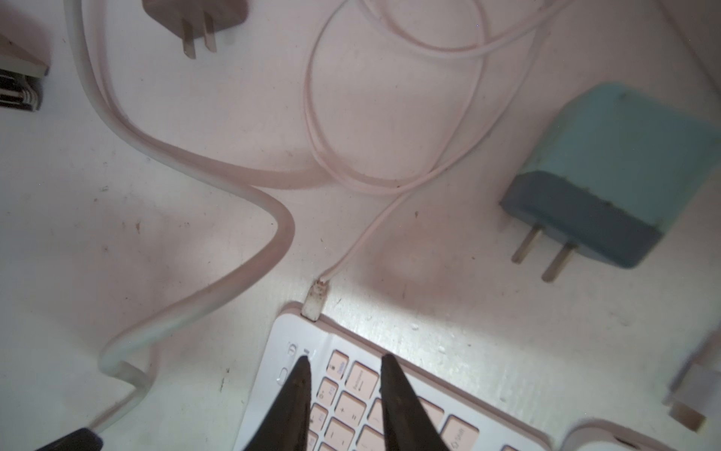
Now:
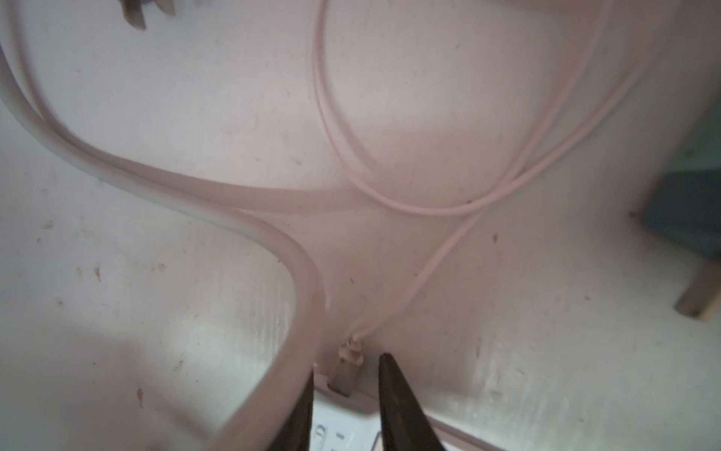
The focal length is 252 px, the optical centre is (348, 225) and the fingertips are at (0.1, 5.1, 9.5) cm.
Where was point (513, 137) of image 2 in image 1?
[428, 147]
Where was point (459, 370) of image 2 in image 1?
[391, 306]
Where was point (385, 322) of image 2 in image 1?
[342, 269]
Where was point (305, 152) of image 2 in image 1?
[295, 148]
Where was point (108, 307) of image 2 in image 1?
[143, 254]
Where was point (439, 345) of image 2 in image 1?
[378, 288]
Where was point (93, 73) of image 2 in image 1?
[153, 83]
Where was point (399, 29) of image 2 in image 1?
[360, 73]
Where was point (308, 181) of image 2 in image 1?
[296, 168]
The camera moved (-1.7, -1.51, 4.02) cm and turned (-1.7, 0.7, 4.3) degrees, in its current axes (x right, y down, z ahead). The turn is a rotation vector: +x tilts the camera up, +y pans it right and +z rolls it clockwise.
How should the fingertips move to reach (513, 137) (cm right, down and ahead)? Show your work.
Match in image 1: (428, 147)
Lens distortion: small
Without the rotation = (428, 147) rotated by (1.7, -0.7, -4.3) degrees = (419, 133)
Shift in x = 419 - 513 = -94 px
Pixels from centre = 419 - 348 = 71 px
Depth = (focal length · move right - pixels from centre · move ahead) / shift = (252 · (-1.7) - 71 · 4.02) / (-94) = (-428.4 - 285.42) / (-94) = -713.82 / (-94) = 7.6 cm
Right of the camera ≈ 5.0 cm
Down from the camera ≈ -2.5 cm
From the fingertips = (right, down, depth) - fingertips = (5.0, -2.5, 7.6) - (0.1, 5.1, 9.5) = (4.9, -7.6, -1.9) cm
Between the fingers? no
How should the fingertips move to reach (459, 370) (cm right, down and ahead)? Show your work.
Match in image 1: (391, 306)
Lens distortion: small
Without the rotation = (391, 306) rotated by (1.7, -0.7, -4.3) degrees = (393, 294)
Shift in y = 294 - 370 = -76 px
Pixels from centre = 294 - 225 = 69 px
Depth = (focal length · move down - pixels from centre · move ahead) / shift = (252 · (-1.51) - 69 · 4.02) / (-76) = (-380.52 - 277.38) / (-76) = -657.9 / (-76) = 8.7 cm
Right of the camera ≈ 3.8 cm
Down from the camera ≈ 4.6 cm
From the fingertips = (right, down, depth) - fingertips = (3.8, 4.6, 8.7) - (0.1, 5.1, 9.5) = (3.7, -0.5, -0.8) cm
Between the fingers? maybe
